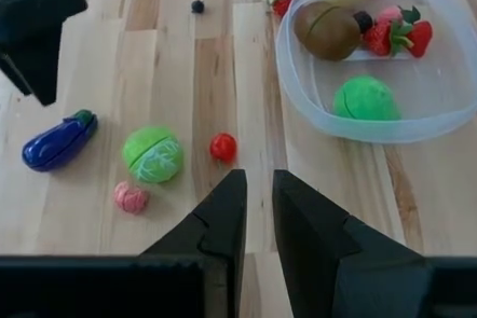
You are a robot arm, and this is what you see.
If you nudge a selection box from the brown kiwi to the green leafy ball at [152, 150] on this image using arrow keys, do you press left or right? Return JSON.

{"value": "left"}

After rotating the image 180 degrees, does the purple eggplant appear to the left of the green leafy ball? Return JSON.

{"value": "no"}

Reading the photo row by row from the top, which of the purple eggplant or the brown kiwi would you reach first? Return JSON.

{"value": "the brown kiwi"}

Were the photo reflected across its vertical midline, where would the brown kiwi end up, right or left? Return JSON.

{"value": "left"}

